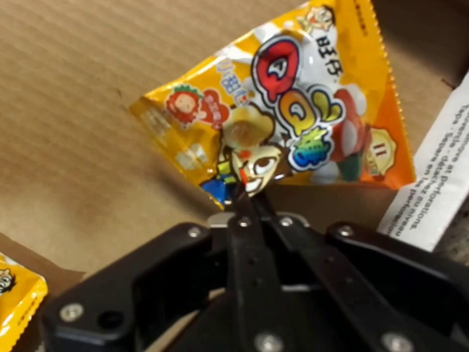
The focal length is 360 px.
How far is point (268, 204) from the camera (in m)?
0.15
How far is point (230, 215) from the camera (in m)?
0.14
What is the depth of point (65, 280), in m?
0.19
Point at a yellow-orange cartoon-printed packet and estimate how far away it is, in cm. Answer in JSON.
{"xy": [281, 112], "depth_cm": 14.0}
